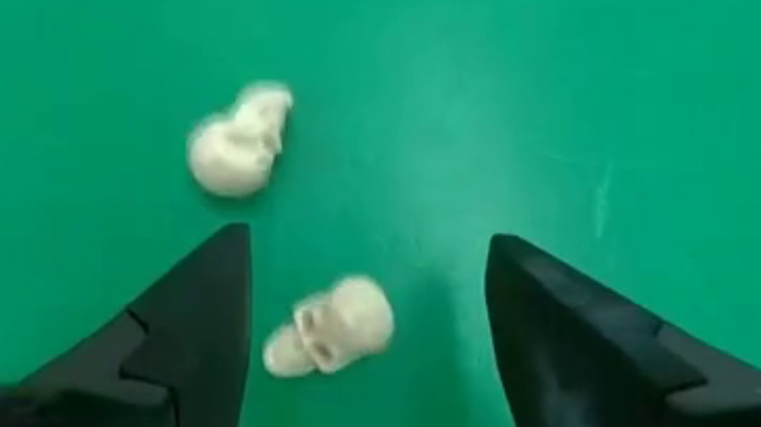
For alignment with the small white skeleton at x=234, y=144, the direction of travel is left.
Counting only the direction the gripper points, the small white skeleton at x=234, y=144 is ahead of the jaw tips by three centimetres.
